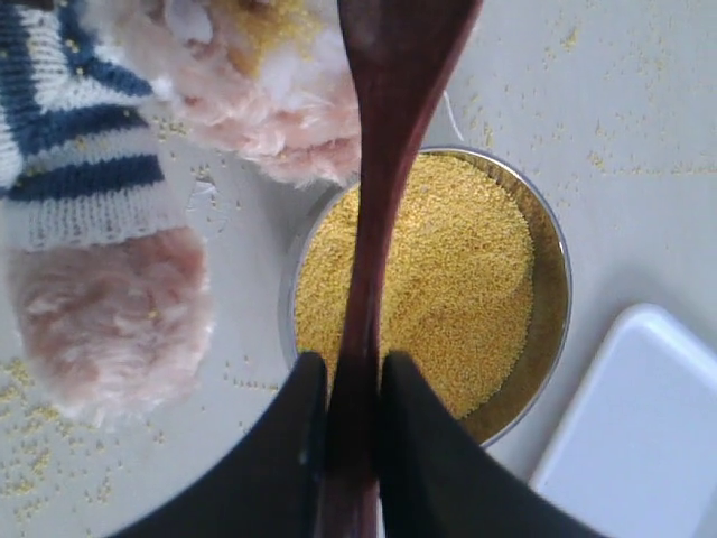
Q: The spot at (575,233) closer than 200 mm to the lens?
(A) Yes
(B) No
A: B
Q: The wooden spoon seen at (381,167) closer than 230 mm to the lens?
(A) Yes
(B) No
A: A
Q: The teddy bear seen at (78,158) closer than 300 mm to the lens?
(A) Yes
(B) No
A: A
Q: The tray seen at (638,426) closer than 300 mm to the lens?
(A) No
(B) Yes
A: A
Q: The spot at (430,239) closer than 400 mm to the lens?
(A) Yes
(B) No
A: A
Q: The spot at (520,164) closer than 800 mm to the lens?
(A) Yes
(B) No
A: A
